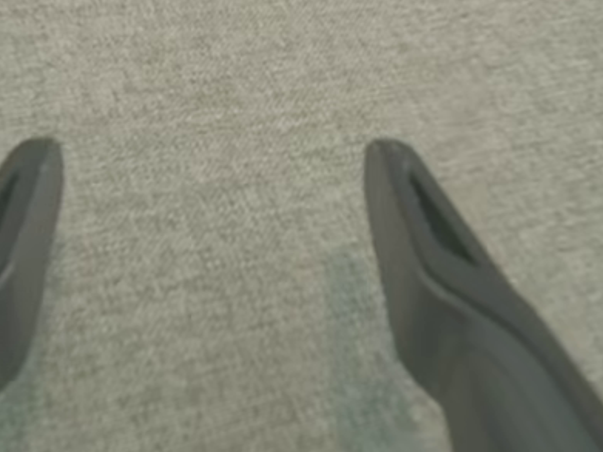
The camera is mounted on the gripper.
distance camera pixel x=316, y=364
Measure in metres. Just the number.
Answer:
0.110
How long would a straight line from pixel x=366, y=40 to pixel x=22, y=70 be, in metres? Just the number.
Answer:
0.067
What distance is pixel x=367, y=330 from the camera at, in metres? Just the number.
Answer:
0.115
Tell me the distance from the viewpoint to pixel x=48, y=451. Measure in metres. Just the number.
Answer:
0.095
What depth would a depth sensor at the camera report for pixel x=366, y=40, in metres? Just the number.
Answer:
0.149
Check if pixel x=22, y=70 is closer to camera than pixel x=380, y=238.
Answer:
no
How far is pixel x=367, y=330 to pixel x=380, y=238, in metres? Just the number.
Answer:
0.018
